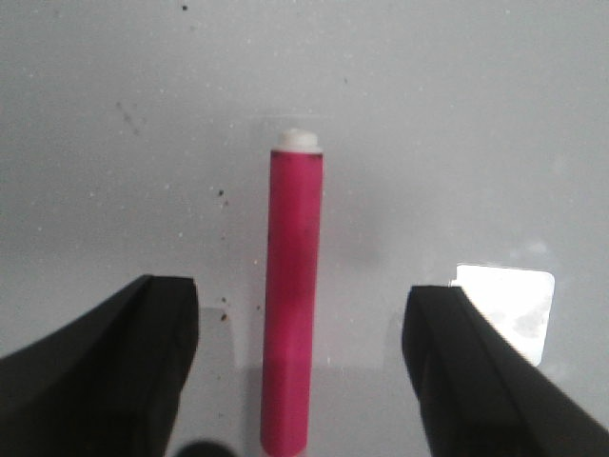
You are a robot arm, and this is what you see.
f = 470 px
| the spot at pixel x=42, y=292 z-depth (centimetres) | 15.5 |
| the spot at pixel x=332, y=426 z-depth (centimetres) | 16.1 |
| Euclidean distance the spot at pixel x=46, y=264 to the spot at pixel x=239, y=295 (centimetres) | 6.4 |
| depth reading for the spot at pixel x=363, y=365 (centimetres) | 15.8 |
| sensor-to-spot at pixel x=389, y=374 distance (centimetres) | 15.8 |
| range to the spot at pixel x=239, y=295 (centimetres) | 15.5 |
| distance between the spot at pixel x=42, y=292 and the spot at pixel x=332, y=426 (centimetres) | 10.7 |
